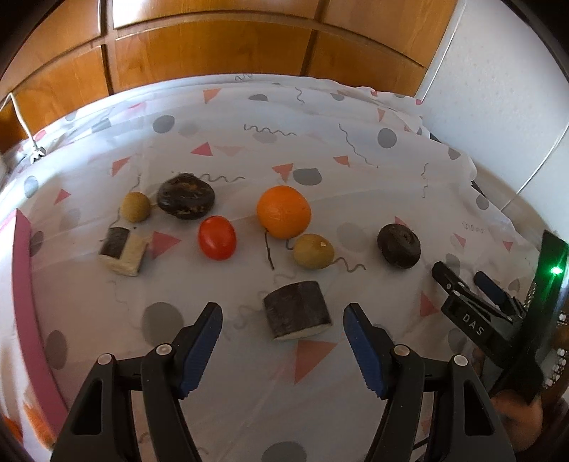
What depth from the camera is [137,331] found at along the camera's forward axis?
0.110 metres

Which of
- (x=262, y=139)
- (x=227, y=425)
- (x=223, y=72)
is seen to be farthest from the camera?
(x=223, y=72)

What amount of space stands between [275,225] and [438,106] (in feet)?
2.117

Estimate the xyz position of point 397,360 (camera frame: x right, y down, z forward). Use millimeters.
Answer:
(43, 42, 65)

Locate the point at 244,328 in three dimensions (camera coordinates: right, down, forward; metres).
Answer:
(-0.024, 0.050, 0.129)

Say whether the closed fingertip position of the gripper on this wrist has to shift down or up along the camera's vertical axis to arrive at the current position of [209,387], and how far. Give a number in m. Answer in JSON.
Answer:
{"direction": "down", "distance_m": 0.047}

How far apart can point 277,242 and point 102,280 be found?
5.53 inches

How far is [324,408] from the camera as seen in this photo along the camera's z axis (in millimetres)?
107

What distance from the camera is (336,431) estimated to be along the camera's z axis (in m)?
0.098

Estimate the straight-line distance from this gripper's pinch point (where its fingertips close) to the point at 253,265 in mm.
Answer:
38

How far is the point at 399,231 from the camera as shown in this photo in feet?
0.563

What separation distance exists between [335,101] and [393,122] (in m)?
0.139

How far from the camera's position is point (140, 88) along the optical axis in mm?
240

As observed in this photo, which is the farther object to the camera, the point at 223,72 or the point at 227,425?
the point at 223,72

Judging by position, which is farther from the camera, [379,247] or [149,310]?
[379,247]

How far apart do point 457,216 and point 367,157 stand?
0.166m

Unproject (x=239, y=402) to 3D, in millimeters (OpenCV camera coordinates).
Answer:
(-25, 90, 102)

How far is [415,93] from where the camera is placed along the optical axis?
44.5cm

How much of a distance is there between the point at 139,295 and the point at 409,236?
21.9 centimetres

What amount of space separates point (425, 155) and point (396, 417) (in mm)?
346

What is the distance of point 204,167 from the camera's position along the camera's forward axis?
199 mm

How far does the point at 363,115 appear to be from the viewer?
310mm

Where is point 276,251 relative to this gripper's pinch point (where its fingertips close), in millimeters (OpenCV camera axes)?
(-5, -32, 33)

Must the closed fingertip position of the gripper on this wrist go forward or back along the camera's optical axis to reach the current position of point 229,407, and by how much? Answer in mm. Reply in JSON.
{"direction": "back", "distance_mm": 31}

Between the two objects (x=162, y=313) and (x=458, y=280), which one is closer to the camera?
(x=162, y=313)

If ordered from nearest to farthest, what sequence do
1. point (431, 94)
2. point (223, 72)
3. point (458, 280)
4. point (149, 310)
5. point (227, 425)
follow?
point (227, 425)
point (149, 310)
point (458, 280)
point (223, 72)
point (431, 94)

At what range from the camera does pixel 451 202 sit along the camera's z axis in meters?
0.263
